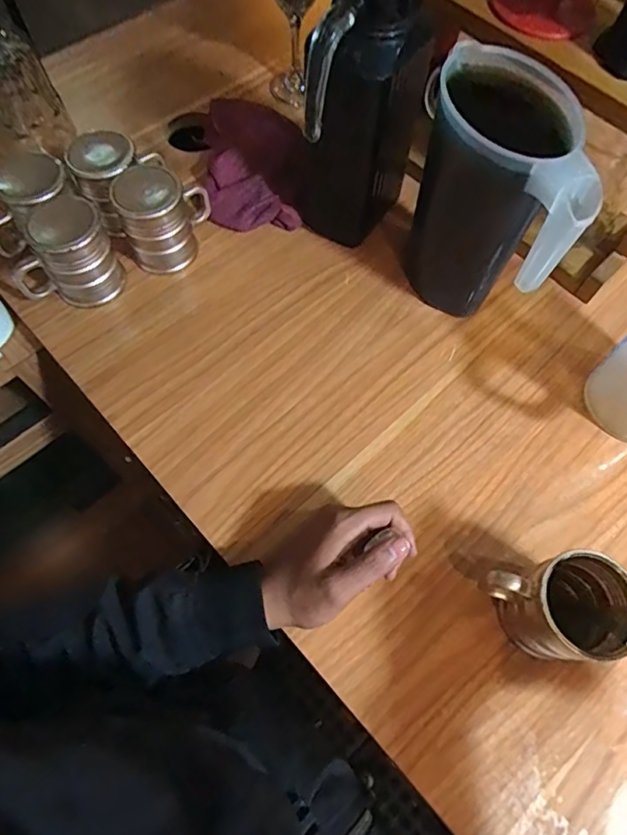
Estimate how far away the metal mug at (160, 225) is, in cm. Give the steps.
Opposite edges: (158, 162), (158, 274)
True size ≈ 12.2 cm
Size in pixels = 274 - 162 = 112 px
Focal length ≈ 510 px
Distance from the camera = focal length × true size / size in pixels = 510 × 12.2 / 112 = 55.6 cm
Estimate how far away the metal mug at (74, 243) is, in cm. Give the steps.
Opposite edges: (70, 192), (70, 305)
True size ≈ 11.7 cm
Size in pixels = 305 - 192 = 113 px
Distance from the camera = focal length × true size / size in pixels = 510 × 11.7 / 113 = 52.8 cm
